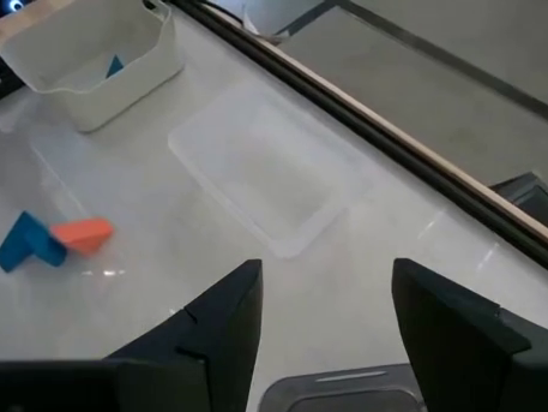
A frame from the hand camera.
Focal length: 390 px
- What's the actual width across the red-orange block at pixel x=82, y=234? Roughly is fine. Write numbers in words.
- four centimetres
- So how far is the blue block at pixel x=29, y=240 from the red-orange block at pixel x=82, y=234? Roughly is fine. Write numbers in words.
- six centimetres
- Work out how long the red-orange block at pixel x=82, y=234 is. Roughly is fine. Write numbers in words.
- five centimetres
